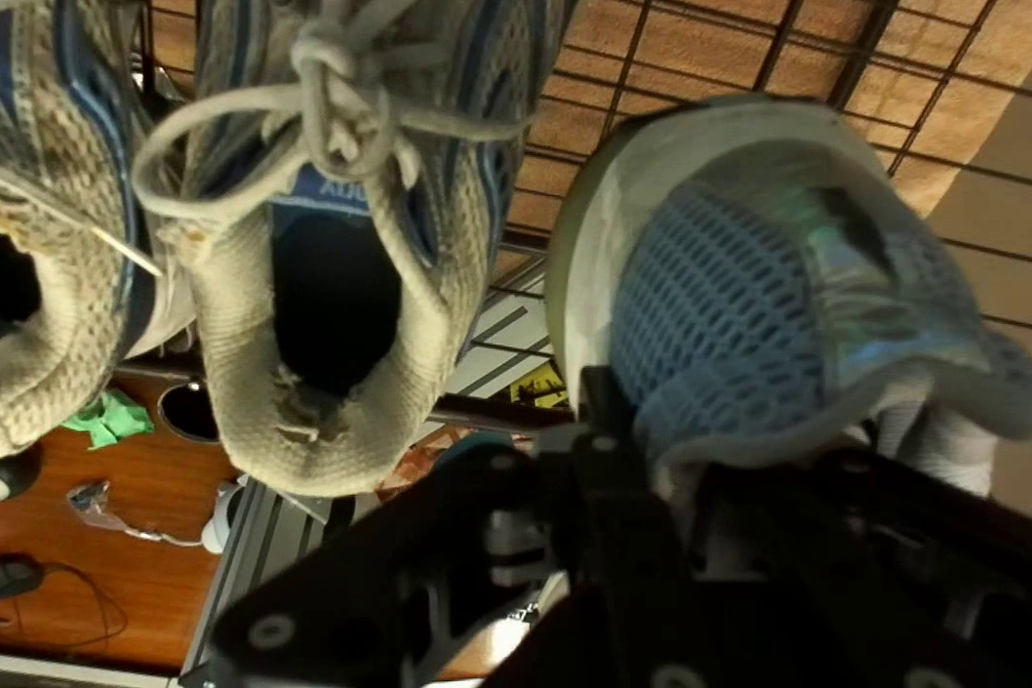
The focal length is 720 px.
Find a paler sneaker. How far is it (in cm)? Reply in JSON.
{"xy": [300, 279], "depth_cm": 22.1}
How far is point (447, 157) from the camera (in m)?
0.179
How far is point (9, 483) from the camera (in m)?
0.718
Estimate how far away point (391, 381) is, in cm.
21.9
